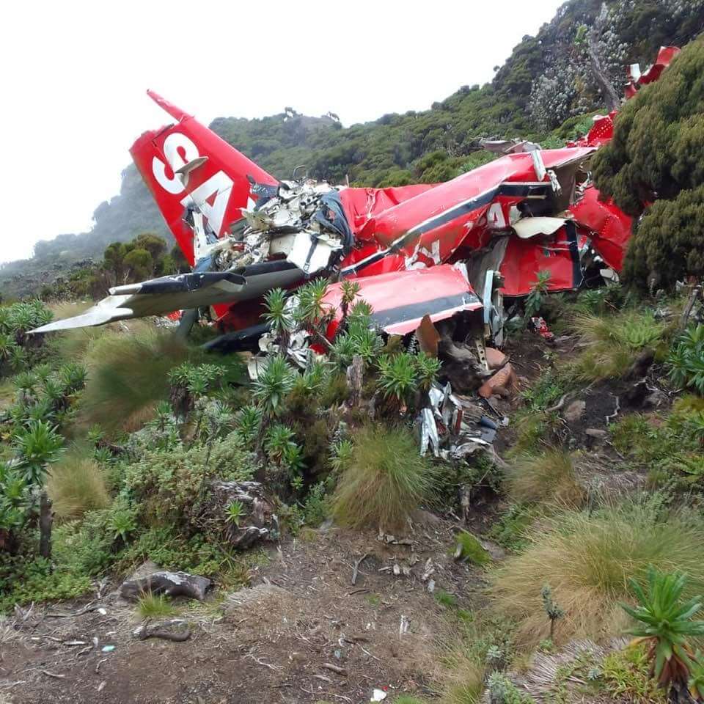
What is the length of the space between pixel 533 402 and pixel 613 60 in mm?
23051

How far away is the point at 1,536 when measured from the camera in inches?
142

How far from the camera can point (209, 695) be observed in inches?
104

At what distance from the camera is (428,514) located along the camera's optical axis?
4.46m

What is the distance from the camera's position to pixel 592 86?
2338cm

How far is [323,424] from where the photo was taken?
4902 millimetres

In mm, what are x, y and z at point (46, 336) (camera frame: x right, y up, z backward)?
(-5646, 278, -10391)

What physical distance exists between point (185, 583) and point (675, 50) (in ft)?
37.1

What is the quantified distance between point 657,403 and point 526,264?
3573 millimetres

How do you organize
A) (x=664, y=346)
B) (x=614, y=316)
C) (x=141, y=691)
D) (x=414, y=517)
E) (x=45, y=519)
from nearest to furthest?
(x=141, y=691) → (x=45, y=519) → (x=414, y=517) → (x=664, y=346) → (x=614, y=316)

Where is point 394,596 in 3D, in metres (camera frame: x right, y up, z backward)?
(0.27, -1.59, -3.65)

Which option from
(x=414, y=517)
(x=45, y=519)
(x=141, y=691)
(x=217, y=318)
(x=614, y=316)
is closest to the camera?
(x=141, y=691)

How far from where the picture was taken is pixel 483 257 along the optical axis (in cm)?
840

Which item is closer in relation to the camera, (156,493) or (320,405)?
(156,493)

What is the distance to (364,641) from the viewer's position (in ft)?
10.4

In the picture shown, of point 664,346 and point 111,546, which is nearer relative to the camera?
point 111,546

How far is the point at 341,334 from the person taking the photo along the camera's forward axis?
6.19 m

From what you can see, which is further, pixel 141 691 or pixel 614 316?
pixel 614 316

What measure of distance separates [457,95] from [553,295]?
35.5m

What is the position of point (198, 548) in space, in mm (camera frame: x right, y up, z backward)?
(-1037, -1329, -3795)

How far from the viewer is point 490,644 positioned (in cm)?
305

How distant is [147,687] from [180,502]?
4.63ft

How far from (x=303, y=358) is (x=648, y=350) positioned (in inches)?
137
